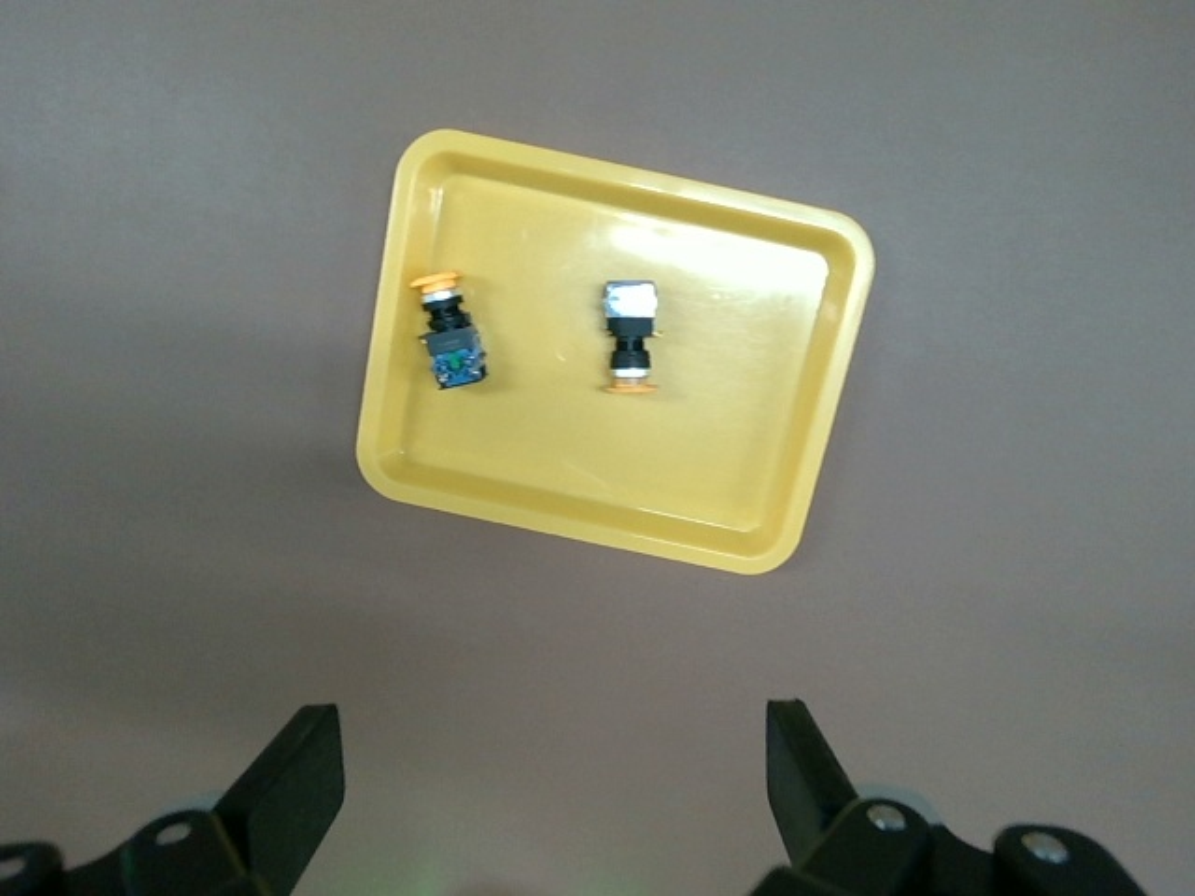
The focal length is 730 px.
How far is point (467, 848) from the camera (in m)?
0.622
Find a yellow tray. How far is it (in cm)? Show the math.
Pixel: (695, 471)
Opposite edges: (378, 305), (835, 401)
Apparent span = sqrt((835 - 378)^2 + (401 - 305)^2) = 467 px
Physical span ≈ 32.8 cm
Distance = focal length * physical span / apparent span = 730 * 32.8 / 467 = 51.3 cm
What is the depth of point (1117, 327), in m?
0.513
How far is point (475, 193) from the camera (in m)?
0.516
